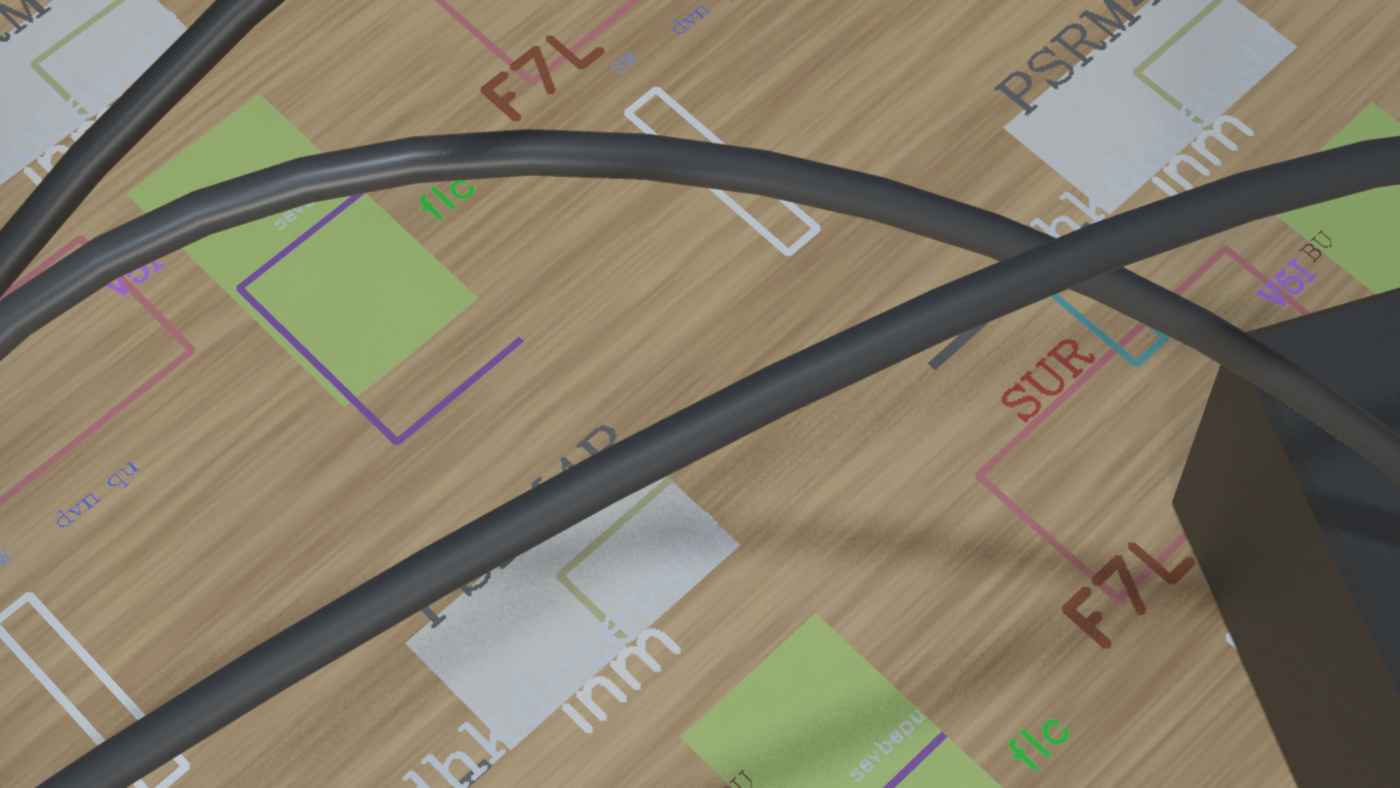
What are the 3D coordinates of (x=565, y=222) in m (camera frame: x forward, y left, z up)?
(0.581, 0.030, 0.038)

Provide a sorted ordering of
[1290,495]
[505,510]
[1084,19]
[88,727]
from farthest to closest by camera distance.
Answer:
[1084,19] → [88,727] → [1290,495] → [505,510]

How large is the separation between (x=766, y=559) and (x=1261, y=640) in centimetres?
10.2

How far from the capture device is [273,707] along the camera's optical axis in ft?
1.734

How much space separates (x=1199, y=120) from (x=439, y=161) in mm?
288

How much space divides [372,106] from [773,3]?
0.096 m

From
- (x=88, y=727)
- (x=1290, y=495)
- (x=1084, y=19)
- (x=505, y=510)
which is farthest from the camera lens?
(x=1084, y=19)

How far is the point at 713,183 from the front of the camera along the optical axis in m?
0.355

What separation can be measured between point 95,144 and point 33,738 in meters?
0.267

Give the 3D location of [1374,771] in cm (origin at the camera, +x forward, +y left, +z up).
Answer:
(47.1, -12.2, -6.8)

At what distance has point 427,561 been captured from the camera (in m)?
0.318

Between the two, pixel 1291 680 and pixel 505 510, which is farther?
pixel 1291 680

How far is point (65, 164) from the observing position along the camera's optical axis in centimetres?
28.9

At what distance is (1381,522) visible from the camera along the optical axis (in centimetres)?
46.1

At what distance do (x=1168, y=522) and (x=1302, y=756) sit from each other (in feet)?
0.199

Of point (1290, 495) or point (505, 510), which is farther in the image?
point (1290, 495)

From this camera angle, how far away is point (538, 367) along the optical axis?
564 millimetres

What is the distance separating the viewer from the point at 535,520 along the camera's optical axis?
317mm

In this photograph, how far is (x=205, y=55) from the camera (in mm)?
283

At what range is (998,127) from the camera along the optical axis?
59.1 centimetres

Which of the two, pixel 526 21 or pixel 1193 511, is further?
pixel 526 21

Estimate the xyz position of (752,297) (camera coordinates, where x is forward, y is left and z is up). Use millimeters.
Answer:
(571, -12, 21)

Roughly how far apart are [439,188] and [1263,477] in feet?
0.661
